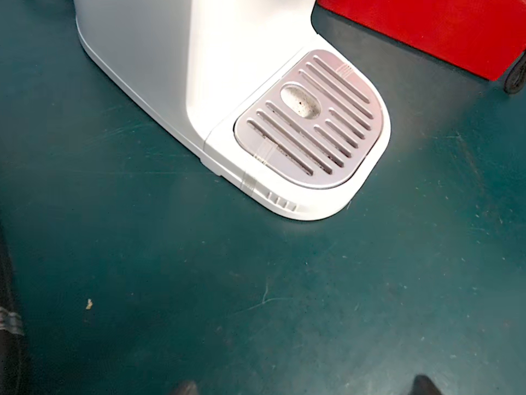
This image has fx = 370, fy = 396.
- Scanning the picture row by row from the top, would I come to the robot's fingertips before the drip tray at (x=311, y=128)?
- no
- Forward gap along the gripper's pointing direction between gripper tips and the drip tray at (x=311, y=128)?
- 13.4 cm
